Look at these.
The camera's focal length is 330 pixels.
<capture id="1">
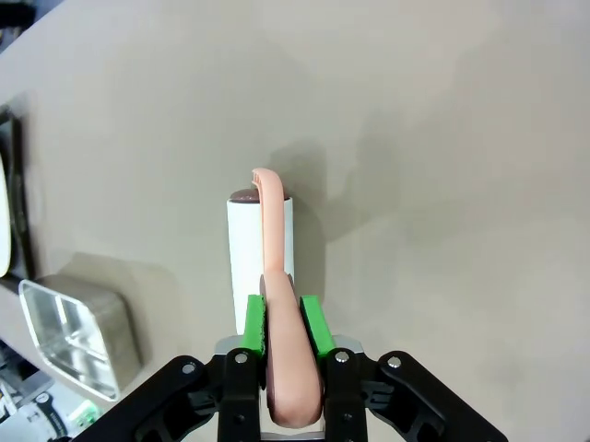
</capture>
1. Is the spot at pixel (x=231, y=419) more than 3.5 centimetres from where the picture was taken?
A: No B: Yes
B
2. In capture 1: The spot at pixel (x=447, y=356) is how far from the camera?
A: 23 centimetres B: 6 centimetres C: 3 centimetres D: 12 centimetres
A
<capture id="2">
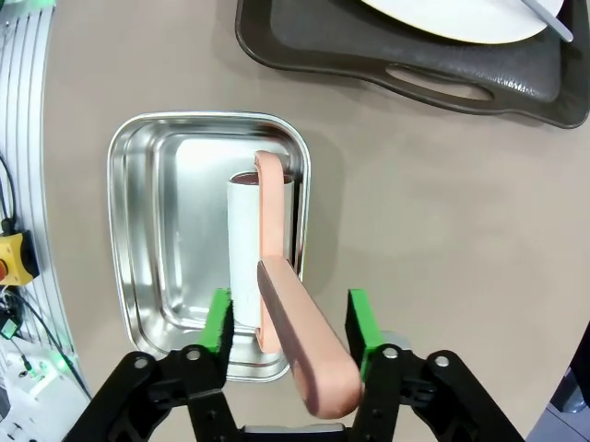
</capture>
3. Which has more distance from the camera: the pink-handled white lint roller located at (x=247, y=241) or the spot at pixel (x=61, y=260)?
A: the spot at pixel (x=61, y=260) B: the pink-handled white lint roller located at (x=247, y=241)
A
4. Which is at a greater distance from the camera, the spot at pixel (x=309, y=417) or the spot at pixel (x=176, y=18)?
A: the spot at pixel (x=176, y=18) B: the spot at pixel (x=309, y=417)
B
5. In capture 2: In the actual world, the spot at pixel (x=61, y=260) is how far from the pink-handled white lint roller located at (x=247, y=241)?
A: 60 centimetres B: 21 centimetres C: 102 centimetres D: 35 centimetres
B
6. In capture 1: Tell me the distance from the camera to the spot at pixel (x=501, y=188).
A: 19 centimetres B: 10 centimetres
A
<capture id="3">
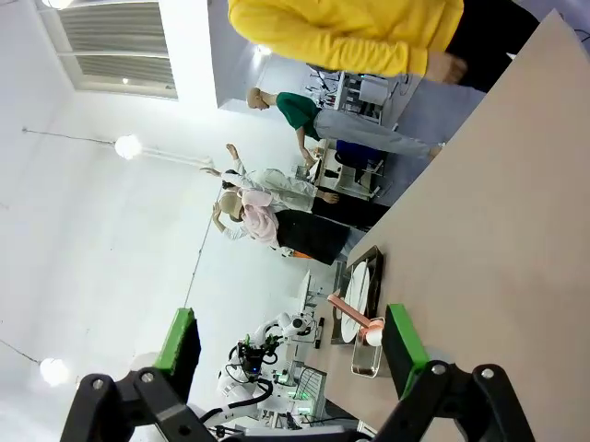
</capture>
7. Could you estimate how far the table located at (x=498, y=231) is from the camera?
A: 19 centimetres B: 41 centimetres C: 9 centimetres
B
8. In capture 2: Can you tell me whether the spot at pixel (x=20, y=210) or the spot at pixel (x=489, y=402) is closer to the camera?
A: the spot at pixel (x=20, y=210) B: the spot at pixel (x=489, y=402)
B
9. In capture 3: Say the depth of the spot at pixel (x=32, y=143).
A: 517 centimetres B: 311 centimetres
B
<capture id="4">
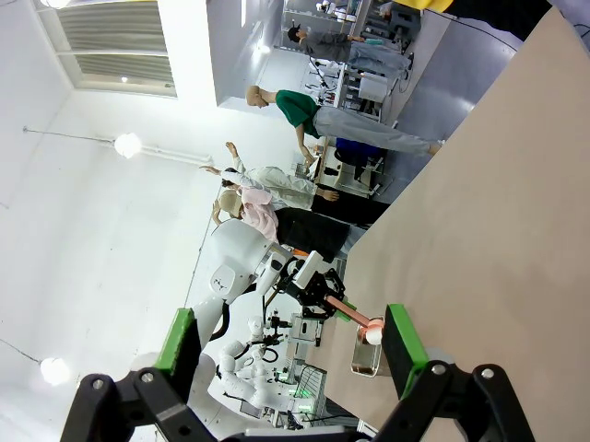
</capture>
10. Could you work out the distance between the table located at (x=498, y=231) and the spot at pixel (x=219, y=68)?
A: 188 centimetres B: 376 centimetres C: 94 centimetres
B
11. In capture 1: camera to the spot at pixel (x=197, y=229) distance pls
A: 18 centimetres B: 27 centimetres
B
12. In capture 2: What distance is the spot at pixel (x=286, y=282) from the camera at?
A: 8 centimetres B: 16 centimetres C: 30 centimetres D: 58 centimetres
B
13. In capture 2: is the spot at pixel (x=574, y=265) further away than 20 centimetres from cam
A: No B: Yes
B
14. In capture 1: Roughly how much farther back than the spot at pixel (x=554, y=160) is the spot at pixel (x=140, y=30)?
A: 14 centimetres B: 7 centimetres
B
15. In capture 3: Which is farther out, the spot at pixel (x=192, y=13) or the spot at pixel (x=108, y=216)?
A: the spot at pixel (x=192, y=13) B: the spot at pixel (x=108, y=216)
B
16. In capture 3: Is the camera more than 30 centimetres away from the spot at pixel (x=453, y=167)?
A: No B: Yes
B
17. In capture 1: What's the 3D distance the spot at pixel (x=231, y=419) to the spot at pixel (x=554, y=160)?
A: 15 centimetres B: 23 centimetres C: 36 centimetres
B
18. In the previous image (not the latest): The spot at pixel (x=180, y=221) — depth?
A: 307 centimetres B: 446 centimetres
B
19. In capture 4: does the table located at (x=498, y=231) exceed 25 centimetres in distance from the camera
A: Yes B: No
A
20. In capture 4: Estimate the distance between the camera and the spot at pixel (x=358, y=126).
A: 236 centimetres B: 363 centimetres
A
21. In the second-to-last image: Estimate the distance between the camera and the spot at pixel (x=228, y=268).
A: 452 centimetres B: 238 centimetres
A
